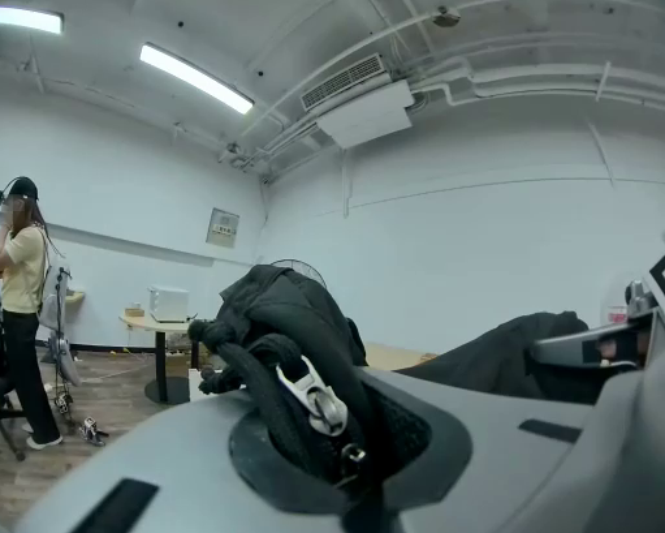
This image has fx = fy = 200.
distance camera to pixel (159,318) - 4 feet
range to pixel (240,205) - 10 feet
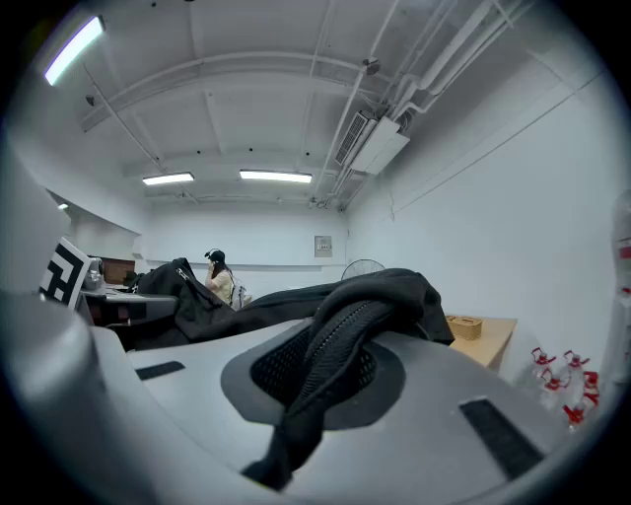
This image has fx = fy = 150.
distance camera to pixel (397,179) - 7 feet
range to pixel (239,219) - 12 feet
